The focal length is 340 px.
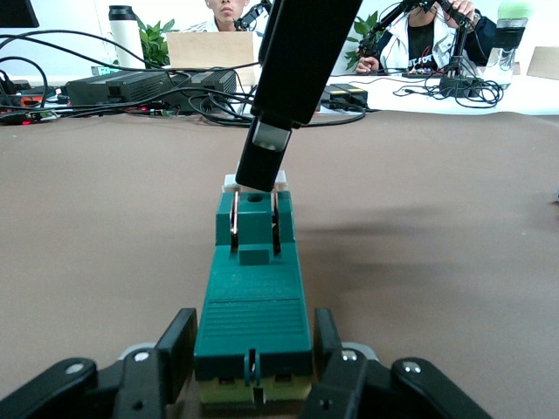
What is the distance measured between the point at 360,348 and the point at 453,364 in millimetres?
41

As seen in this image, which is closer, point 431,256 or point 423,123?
point 431,256

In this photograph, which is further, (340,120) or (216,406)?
(340,120)

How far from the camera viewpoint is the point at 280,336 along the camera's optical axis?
5.04 inches

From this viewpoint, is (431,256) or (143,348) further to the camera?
(431,256)

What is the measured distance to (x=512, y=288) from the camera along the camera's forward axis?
0.634ft

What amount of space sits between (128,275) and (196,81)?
1.725 feet

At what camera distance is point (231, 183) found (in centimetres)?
20.9

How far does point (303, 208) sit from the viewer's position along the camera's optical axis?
0.28m

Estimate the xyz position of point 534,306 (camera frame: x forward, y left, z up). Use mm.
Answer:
(179, -135, -50)

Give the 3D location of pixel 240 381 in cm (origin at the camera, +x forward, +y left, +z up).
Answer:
(12.5, 1.5, -6.3)

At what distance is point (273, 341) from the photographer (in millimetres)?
126

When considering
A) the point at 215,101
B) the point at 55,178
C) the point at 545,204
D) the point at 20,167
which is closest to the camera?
the point at 545,204

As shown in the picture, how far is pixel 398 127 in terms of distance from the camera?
52.7cm

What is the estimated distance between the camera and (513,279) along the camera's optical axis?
0.654ft

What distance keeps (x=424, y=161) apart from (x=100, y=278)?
0.34m

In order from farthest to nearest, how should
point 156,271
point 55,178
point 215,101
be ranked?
point 215,101 → point 55,178 → point 156,271

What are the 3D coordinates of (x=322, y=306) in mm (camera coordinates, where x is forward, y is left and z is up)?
(182, -22, -50)

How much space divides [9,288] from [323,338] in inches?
7.47

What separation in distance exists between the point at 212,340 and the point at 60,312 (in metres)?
0.11

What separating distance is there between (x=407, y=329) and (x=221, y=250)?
10.2 centimetres

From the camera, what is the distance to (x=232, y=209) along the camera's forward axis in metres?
0.18

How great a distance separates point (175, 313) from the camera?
179mm
